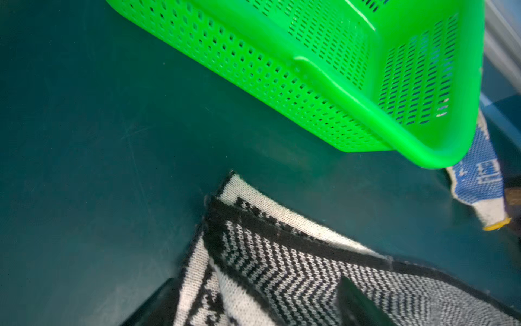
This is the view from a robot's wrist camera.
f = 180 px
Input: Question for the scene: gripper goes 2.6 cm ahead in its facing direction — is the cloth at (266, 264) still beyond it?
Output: Yep.
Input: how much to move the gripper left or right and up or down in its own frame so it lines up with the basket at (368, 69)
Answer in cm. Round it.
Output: The sideways and vertical offset from the gripper's axis to the basket at (368, 69) is 15 cm right and 9 cm up.
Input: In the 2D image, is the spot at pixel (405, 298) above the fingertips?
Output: Nope.
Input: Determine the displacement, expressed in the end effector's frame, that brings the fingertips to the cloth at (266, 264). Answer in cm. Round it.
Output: In the end effector's own frame, reaching the cloth at (266, 264) takes a move of 1 cm right, 6 cm down and 6 cm forward.
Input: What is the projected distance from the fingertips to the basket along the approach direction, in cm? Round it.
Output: Only counting the approach direction, the basket is forward of the fingertip plane by 22 cm.
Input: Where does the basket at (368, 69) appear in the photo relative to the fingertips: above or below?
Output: The basket at (368, 69) appears above the fingertips in the photo.
